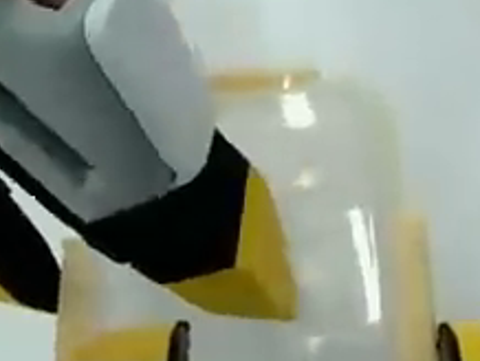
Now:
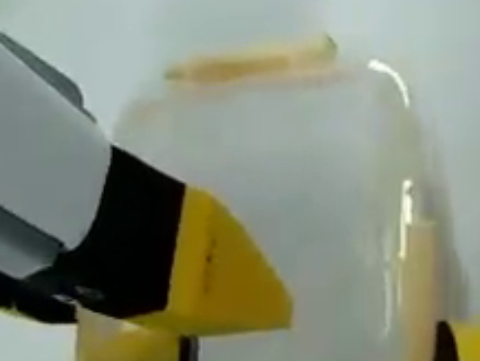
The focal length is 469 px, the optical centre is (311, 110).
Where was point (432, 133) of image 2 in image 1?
[403, 161]
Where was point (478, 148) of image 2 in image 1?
[445, 176]
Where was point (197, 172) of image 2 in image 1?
hidden
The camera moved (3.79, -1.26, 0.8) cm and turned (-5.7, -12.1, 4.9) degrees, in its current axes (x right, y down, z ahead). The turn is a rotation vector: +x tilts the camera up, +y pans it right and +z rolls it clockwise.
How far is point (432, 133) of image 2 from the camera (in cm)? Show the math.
Match in image 1: (403, 161)
Lens distortion: small
With the camera's turn undone = (403, 161) rotated by (5.7, 12.1, -4.9) degrees = (514, 103)
Parallax in x = 514 - 432 = 82 px
Pixels from centre = 514 - 311 = 203 px
Depth = (focal length · move right - pixels from centre · move ahead) / parallax = (469 · 3.79 - 203 · 0.8) / 82 = (1777.51 - 162.4) / 82 = 1615.11 / 82 = 19.7 cm
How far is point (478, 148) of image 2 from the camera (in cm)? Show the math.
Match in image 1: (445, 176)
Lens distortion: too large to triangulate
Depth by eye ≈ 19.1 cm
